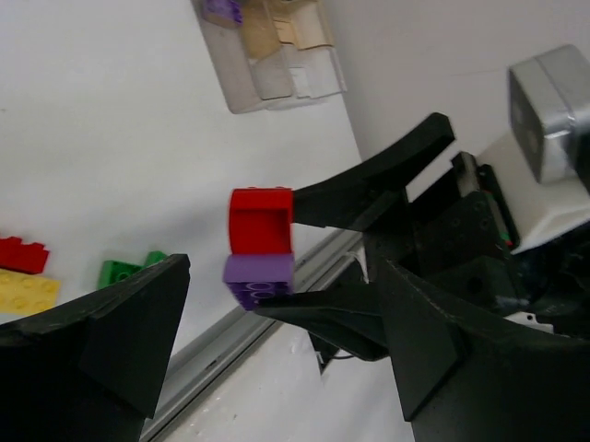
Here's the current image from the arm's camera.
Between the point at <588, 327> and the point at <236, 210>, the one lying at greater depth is the point at <588, 327>.
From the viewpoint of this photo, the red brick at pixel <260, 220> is 183 mm away.
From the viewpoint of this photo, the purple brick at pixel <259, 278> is 170 mm away.
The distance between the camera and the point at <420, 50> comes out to 684 mm.
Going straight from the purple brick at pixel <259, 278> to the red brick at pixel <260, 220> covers 30 mm.
